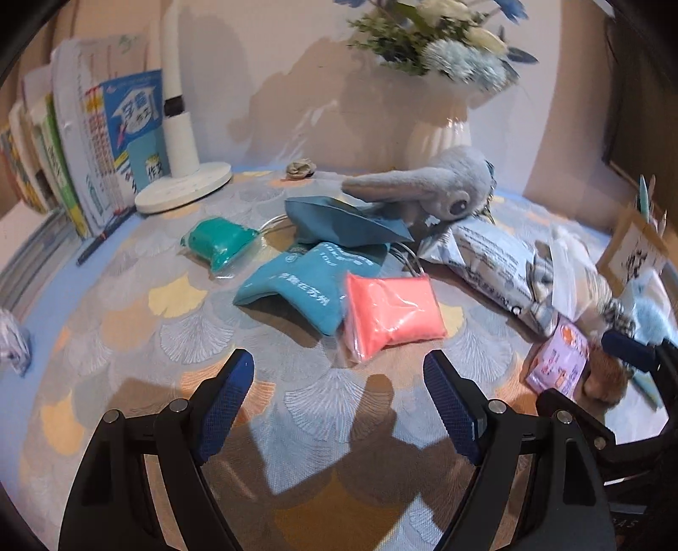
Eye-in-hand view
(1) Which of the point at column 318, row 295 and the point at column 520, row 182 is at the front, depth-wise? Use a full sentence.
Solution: For the point at column 318, row 295 versus the point at column 520, row 182, closer to the camera is the point at column 318, row 295.
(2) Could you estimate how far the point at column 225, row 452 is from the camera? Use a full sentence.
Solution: The camera is separated from the point at column 225, row 452 by 10.4cm.
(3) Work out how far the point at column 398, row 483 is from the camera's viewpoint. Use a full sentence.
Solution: The camera is separated from the point at column 398, row 483 by 9.9cm.
